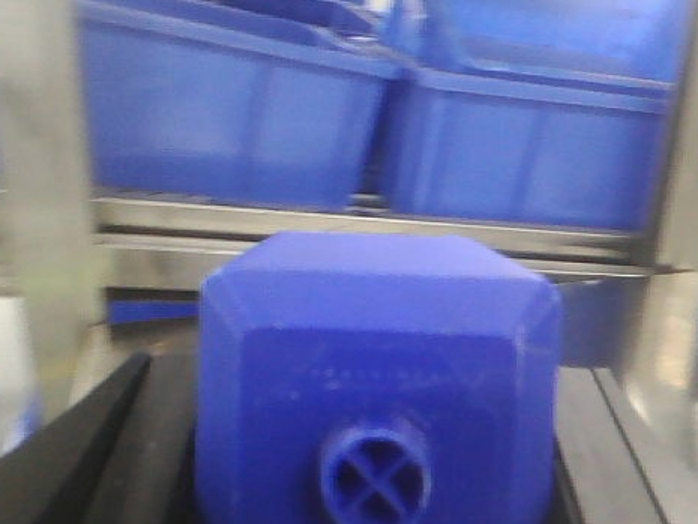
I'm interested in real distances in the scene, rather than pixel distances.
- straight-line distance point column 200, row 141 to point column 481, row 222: 11.7 inches
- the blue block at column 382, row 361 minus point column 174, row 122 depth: -24.6 inches
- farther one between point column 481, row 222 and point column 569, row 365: point column 481, row 222
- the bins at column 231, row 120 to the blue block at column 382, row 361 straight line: 26.4 inches
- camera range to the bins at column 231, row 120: 28.6 inches
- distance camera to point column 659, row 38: 42.4 inches
